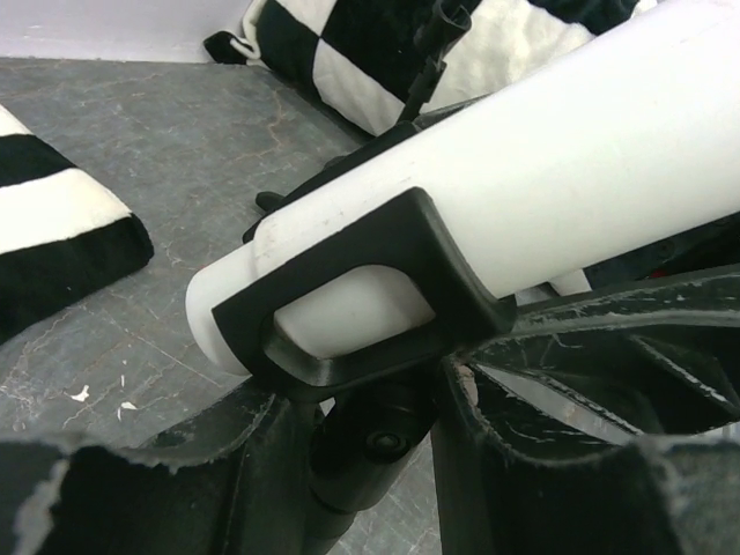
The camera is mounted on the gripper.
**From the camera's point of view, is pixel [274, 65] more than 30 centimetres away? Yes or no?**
yes

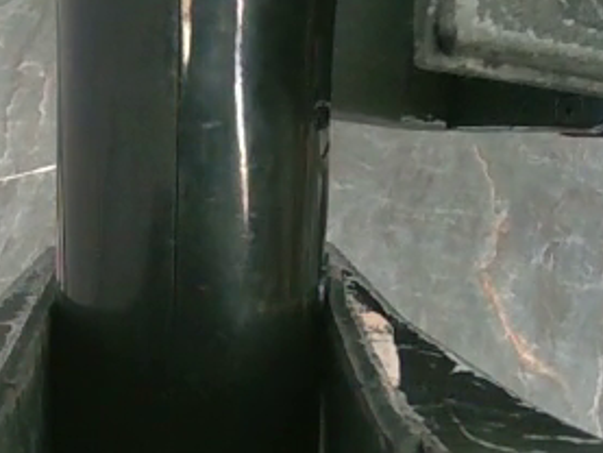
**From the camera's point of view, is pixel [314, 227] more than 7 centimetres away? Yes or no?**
yes

